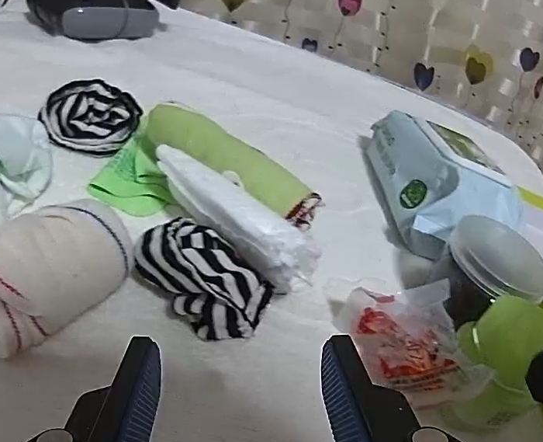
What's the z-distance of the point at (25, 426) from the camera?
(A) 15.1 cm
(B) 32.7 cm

(A)

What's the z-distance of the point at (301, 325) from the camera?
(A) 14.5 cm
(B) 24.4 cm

(B)

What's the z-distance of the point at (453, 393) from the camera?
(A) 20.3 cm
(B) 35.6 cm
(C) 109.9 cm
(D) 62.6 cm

(A)

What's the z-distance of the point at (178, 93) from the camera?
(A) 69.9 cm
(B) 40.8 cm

(B)

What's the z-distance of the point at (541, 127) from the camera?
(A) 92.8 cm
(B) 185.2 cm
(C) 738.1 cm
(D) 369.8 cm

(A)

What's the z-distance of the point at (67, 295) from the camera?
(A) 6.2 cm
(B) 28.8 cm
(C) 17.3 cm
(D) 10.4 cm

(C)

